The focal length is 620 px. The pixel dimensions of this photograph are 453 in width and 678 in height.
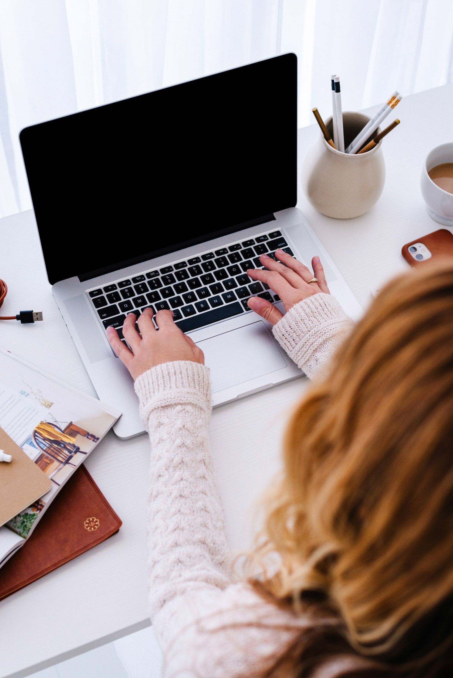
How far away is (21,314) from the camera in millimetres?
833

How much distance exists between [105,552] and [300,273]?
44 cm

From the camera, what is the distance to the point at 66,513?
2.28ft

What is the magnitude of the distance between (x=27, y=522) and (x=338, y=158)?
615 mm

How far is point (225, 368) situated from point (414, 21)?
1.14m

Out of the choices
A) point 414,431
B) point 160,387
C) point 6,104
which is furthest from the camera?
point 6,104

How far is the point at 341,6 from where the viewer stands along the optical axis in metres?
1.36

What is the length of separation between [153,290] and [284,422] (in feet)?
0.84

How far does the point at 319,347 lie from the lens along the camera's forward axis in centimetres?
78

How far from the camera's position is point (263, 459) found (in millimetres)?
750

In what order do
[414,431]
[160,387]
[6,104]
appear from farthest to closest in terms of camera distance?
[6,104] → [160,387] → [414,431]

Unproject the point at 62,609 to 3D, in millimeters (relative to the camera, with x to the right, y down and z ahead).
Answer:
(-172, 284, 645)

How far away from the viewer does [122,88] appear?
4.29 ft

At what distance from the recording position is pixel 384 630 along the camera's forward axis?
0.41m

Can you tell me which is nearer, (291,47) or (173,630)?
(173,630)

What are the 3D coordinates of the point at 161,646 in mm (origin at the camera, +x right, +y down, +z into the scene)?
(-61, 289, 580)

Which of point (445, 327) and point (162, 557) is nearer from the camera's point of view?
point (445, 327)

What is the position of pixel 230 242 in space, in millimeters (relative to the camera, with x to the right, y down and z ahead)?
(5, -139, 896)

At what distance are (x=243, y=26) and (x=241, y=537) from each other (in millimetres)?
1058

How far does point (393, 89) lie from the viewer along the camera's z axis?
1.68 metres

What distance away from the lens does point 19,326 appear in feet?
2.75

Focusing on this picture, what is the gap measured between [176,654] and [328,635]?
149 mm

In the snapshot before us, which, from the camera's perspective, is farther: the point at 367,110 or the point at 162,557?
the point at 367,110
